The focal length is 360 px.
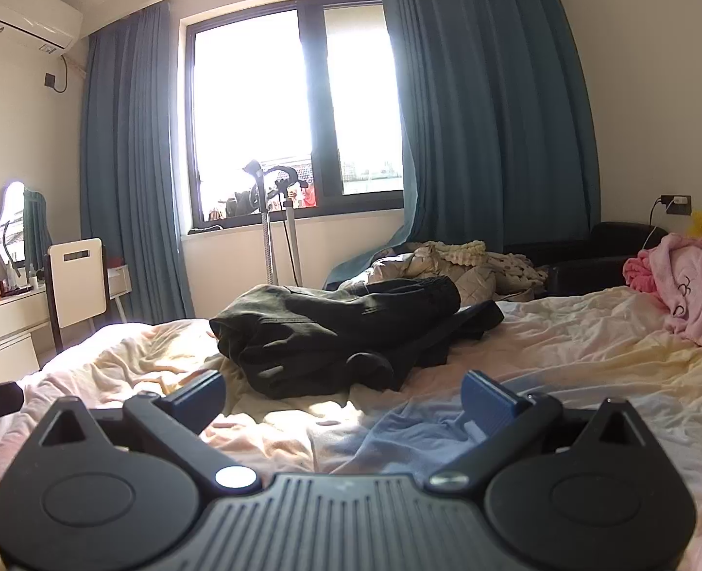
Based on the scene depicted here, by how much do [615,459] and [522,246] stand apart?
193.3cm

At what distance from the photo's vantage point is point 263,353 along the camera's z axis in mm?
498

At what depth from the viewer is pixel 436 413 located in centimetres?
42.5

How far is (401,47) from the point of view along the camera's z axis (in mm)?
1577

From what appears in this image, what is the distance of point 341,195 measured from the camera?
1938 millimetres

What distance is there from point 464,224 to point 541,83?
3.206 ft

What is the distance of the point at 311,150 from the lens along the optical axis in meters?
1.901

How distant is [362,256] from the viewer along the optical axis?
1778mm

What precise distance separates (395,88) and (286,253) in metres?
1.007

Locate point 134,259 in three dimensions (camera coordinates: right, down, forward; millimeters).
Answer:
(-1222, -146, 1790)

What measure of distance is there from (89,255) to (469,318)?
1.482 meters

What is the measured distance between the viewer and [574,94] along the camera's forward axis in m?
1.596

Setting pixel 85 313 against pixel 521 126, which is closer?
pixel 85 313

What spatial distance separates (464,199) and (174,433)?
1821 mm

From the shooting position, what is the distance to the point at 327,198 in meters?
1.951

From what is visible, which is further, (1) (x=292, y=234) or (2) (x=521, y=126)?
(2) (x=521, y=126)

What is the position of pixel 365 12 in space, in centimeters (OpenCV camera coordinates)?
(9.9, -165.8, 175.2)

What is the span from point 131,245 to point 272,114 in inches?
43.74

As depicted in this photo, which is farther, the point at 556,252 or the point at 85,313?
the point at 556,252

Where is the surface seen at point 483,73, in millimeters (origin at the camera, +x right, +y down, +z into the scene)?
(703, -1111, 1585)

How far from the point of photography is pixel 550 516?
0.137 feet
